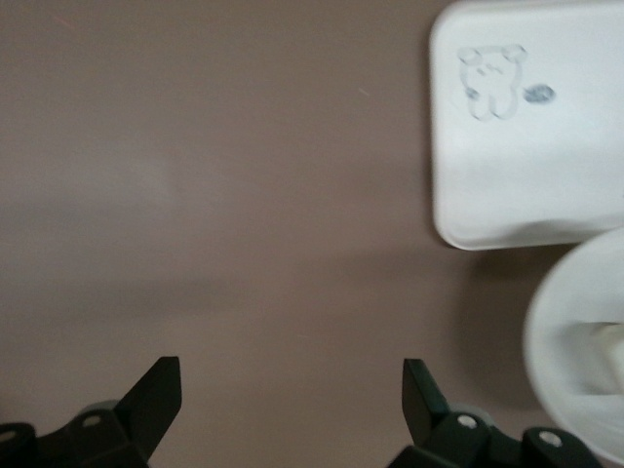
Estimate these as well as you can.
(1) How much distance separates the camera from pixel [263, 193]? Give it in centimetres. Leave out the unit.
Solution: 35.8
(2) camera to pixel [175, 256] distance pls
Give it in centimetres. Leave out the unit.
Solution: 36.5
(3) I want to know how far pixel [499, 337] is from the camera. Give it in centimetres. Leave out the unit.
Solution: 38.8
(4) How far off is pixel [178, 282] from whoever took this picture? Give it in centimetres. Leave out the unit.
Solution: 36.9
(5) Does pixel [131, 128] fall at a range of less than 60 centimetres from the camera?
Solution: Yes.
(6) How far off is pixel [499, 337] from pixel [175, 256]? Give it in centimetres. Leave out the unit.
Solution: 33.7
